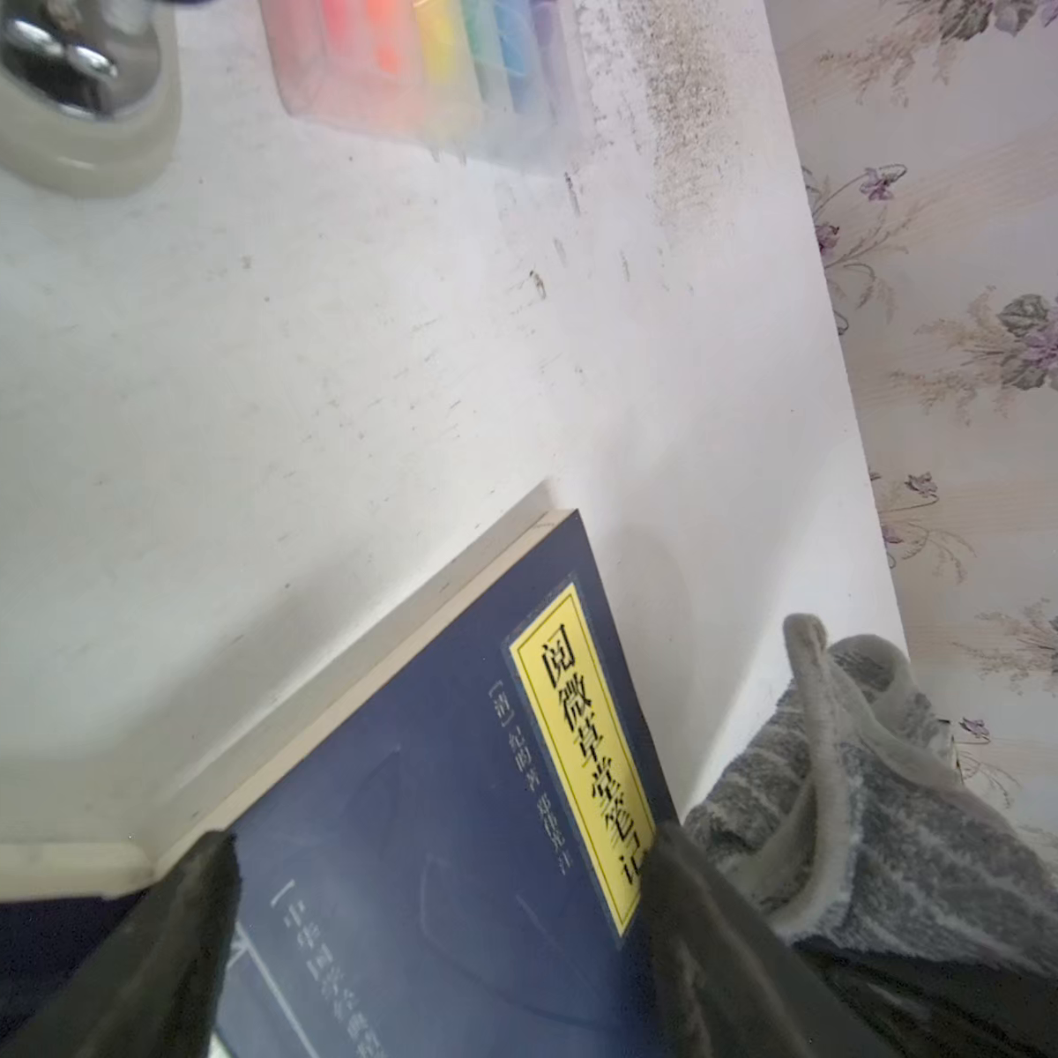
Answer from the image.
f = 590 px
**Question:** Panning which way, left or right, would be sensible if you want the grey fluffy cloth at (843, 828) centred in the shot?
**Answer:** Right

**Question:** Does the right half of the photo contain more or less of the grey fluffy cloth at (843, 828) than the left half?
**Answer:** More

